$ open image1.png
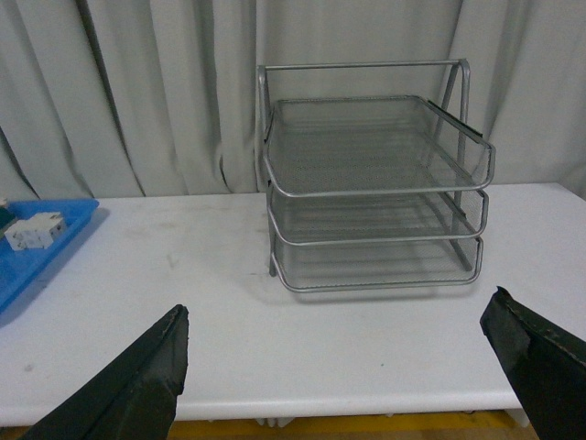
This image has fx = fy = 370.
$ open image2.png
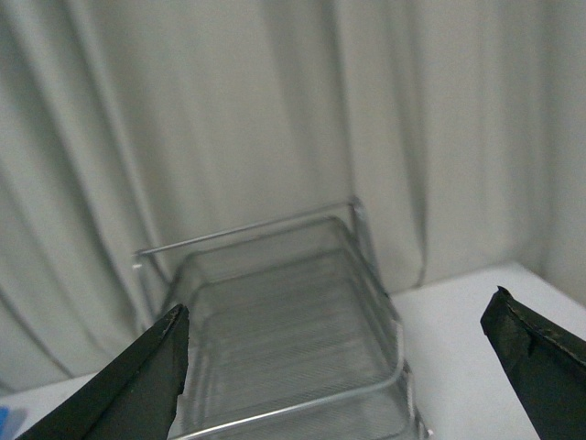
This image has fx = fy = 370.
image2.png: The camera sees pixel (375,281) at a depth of 434 millimetres.
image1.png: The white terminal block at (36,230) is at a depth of 574 millimetres.
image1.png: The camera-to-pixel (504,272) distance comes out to 518 millimetres.
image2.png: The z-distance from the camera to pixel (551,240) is 621 millimetres.
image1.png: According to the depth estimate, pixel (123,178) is 721 millimetres from the camera.
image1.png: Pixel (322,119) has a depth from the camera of 678 millimetres.
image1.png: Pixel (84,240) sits 616 millimetres from the camera.
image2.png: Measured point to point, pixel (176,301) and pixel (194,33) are 362 millimetres apart.
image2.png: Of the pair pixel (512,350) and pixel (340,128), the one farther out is pixel (340,128).
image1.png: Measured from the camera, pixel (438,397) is 361 millimetres away.
